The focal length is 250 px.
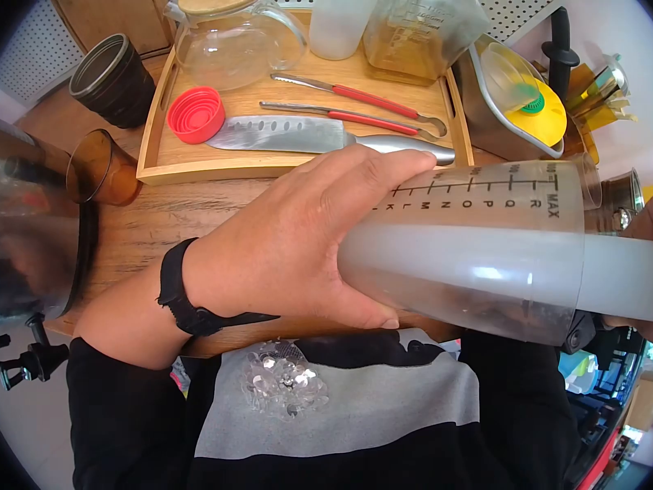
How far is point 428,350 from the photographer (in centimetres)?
19.8

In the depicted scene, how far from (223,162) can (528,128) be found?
1.334 ft

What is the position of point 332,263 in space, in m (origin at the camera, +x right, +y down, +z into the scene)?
(0.003, 0.010, 0.139)

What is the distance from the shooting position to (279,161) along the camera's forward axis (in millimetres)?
220

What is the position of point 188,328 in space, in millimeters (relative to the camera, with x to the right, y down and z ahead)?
(-97, 58, 151)

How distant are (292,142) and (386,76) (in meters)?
0.154

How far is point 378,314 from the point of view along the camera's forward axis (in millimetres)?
141

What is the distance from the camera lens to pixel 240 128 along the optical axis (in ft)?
0.789

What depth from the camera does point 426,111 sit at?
272 mm

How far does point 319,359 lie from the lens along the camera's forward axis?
194 mm

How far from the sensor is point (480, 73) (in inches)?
7.84

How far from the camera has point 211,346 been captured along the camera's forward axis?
0.812 ft

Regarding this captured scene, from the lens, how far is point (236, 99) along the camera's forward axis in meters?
0.245

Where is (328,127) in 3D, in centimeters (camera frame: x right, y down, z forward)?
(0.1, -12.5, 24.8)
